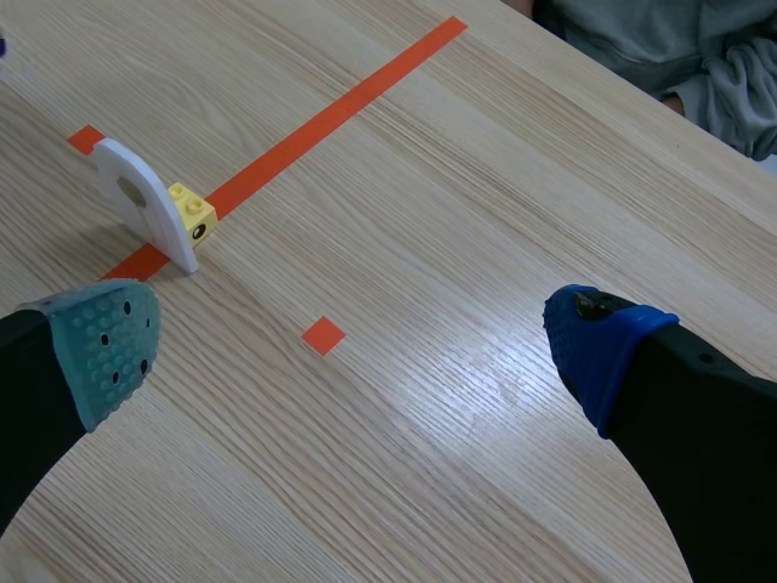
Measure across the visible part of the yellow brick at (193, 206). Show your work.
Actual size: about 3.2 cm
Opposite edges: (186, 188), (206, 235)
Apparent size = sqrt((206 - 186)^2 + (235 - 188)^2) = 51 px
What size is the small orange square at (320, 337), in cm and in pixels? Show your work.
Actual size: about 2.0 cm
Opposite edges: (312, 347), (334, 324)
Apparent size = sqrt((334 - 312)^2 + (347 - 324)^2) = 32 px
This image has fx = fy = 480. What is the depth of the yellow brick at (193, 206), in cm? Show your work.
Distance from the camera = focal length * actual size / apparent size = 480 * 3.2 / 51 = 30.1 cm
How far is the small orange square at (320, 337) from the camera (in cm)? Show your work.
Distance from the camera = focal length * actual size / apparent size = 480 * 2.0 / 32 = 30.0 cm
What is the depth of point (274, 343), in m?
0.300
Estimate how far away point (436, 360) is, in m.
0.314
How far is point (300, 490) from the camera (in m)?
0.267
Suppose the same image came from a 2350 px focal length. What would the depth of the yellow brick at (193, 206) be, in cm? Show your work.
Distance from the camera = focal length * actual size / apparent size = 2350 * 3.2 / 51 = 147.5 cm
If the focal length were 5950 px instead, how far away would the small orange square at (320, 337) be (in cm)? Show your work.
Distance from the camera = focal length * actual size / apparent size = 5950 * 2.0 / 32 = 371.9 cm
